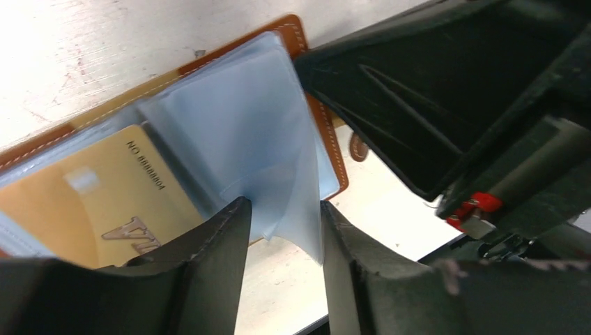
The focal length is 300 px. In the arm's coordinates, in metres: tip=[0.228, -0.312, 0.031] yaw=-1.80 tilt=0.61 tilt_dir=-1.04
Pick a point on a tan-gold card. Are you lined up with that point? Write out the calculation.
Tan-gold card: pixel (104, 202)
Where the gripper would land if lowered vertically: (275, 195)
Gap right in the image ~ -0.075 m
Gap up in the image ~ 0.015 m (as if seen from straight overhead; perspective puts the point's pixel below the landing spot)
Image right, in the arm's axes = (cos(yaw), sin(yaw)) = (cos(-1.80), sin(-1.80)) = (-0.227, -0.974)
Image up, in the arm's axes = (-sin(yaw), cos(yaw)) = (0.974, -0.227)
Move = gap right * image right + gap up * image up = -0.075 * (-0.227, -0.974) + 0.015 * (0.974, -0.227) = (0.032, 0.070) m
Goal = tip + move = (0.228, -0.312) + (0.032, 0.070) = (0.260, -0.242) m
Distance to move = sqrt(0.032**2 + 0.070**2) = 0.077 m
Lined up (within 0.02 m)? 0.077 >= 0.02, so no
